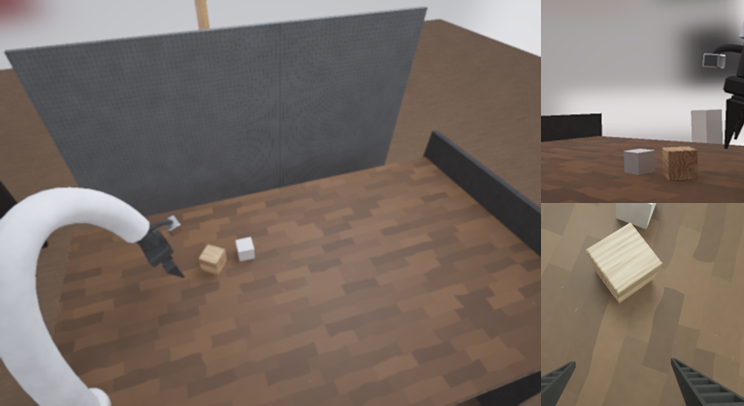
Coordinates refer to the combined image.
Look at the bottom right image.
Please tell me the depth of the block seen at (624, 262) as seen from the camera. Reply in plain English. The distance between the lens and the block seen at (624, 262) is 154 millimeters.
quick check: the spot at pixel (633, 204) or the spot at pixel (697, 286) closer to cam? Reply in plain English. Depth-wise, of the spot at pixel (633, 204) and the spot at pixel (697, 286), the nearer is the spot at pixel (633, 204).
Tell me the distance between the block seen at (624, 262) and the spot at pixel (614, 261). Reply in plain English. The direct distance between the block seen at (624, 262) and the spot at pixel (614, 261) works out to 9 millimeters.
